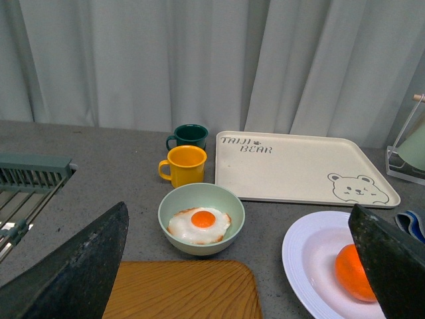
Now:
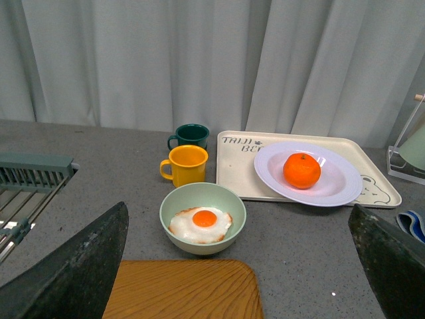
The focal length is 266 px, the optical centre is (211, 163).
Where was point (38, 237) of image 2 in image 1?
[35, 238]
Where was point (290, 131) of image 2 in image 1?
[289, 132]
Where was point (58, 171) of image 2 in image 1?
[56, 171]
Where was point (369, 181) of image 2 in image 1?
[368, 181]
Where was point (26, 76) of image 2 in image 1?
[24, 76]
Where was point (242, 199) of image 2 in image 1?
[240, 199]
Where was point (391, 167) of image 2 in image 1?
[390, 167]
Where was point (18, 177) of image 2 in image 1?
[16, 178]
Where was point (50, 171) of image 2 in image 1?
[48, 171]
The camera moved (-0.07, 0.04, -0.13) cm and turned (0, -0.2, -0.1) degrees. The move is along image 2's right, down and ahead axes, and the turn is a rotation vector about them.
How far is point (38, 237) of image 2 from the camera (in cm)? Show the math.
Same point in image 1: (35, 238)
Lens distortion: small
Corrected for the turn = (35, 238) rotated by (0, 0.2, 0.1) degrees = (36, 238)
Shift in x = 36 - 38 = -2 px, too small to triangulate
Depth ≈ 42.4 cm
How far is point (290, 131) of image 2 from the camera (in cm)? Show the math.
Same point in image 1: (289, 132)
Lens distortion: small
Corrected for the turn = (289, 132) rotated by (0, 0.2, 0.1) degrees = (290, 132)
Shift in y = 132 - 131 = 1 px, too small to triangulate
Depth ≈ 73.6 cm
